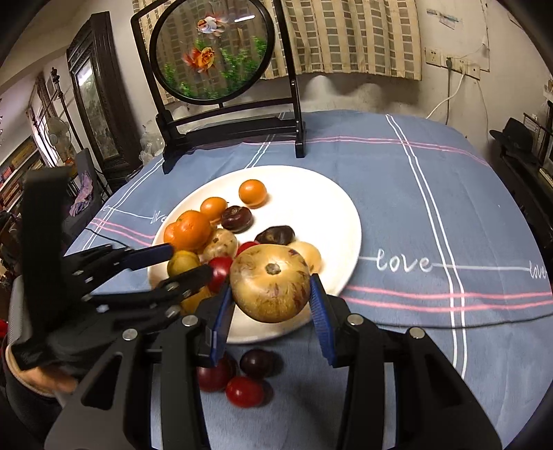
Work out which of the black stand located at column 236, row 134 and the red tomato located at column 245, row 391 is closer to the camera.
the red tomato

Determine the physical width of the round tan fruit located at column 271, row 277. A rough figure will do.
4 cm

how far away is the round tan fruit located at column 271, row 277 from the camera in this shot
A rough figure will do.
11 cm

